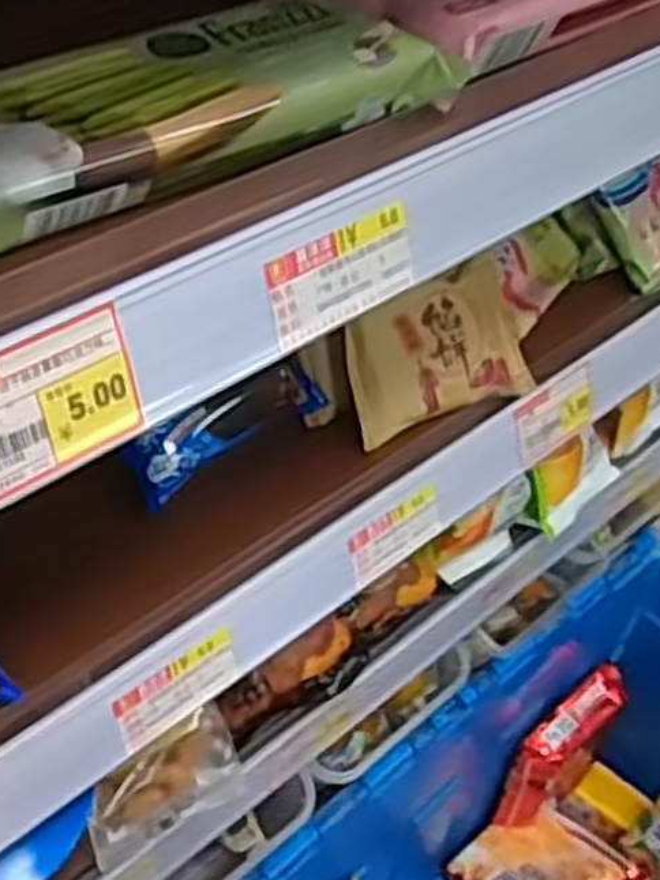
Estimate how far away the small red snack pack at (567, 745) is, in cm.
98.6
